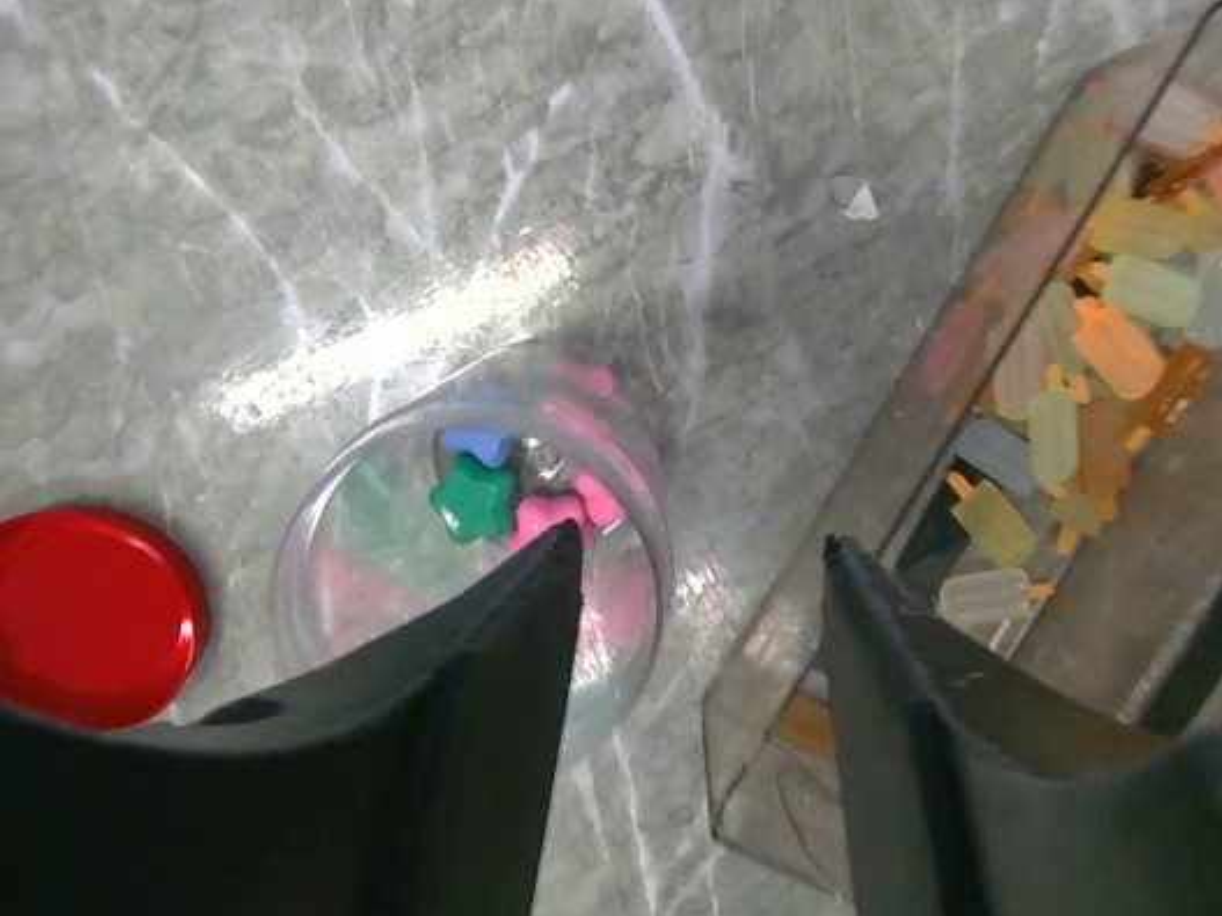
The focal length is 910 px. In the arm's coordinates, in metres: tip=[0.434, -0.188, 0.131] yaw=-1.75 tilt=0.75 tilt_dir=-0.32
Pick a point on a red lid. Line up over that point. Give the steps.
Red lid: pixel (100, 594)
Spot straight below the gripper: (669, 451)
Gap right in the picture ≈ -0.157 m
Gap up in the picture ≈ -0.040 m
Picture right, in the arm's axes = (cos(yaw), sin(yaw)) = (cos(-1.75), sin(-1.75)) = (-0.178, -0.984)
Picture up, in the arm's axes = (-sin(yaw), cos(yaw)) = (0.984, -0.178)
Move = gap right · picture right + gap up · picture up = -0.157 · (-0.178, -0.984) + (-0.040) · (0.984, -0.178) = (-0.011, 0.162) m
New position = tip + move = (0.434, -0.188) + (-0.011, 0.162) = (0.423, -0.026) m
Distance to move = √((-0.011)² + 0.162²) = 0.162 m
Lined up before the move (within 0.02 m)? 0.162 ≥ 0.02, so no
